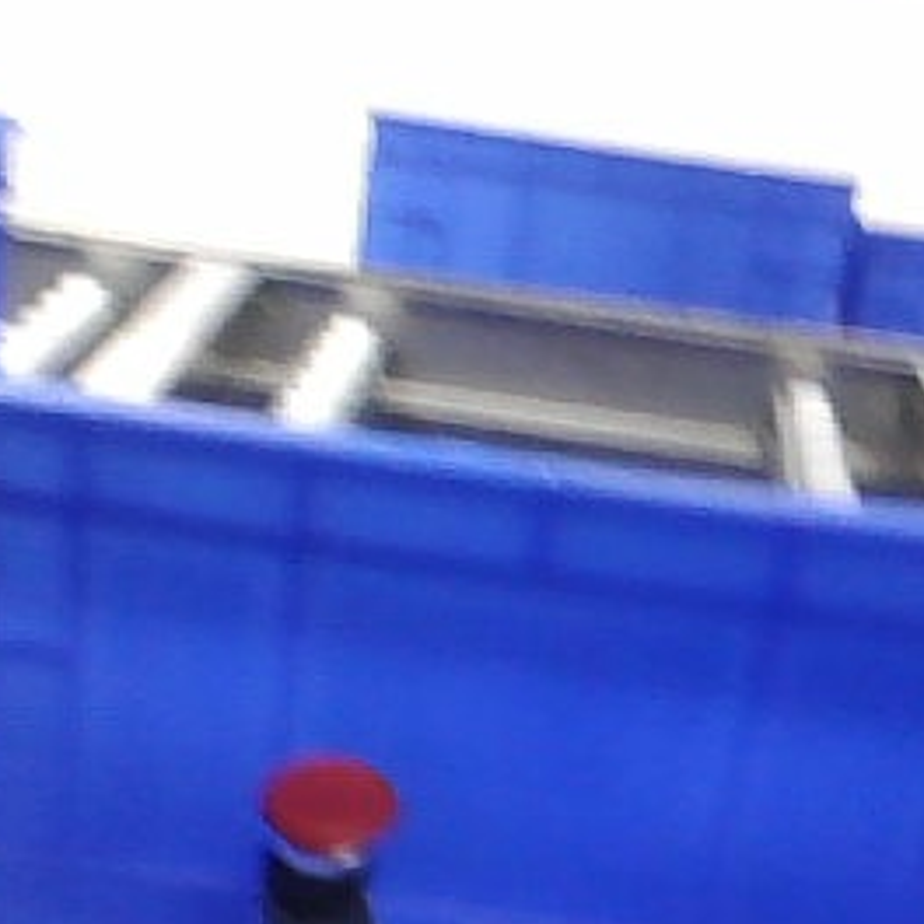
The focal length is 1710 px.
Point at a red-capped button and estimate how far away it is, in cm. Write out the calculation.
Position in the image: (327, 803)
Endpoints: (264, 805), (397, 805)
Apparent size = 397 - 264 = 133 px
Physical size ≈ 3.5 cm
Depth = focal length * physical size / apparent size = 1710 * 3.5 / 133 = 45.0 cm
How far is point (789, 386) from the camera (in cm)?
105.2
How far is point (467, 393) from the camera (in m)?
1.111
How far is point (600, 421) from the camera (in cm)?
110.8
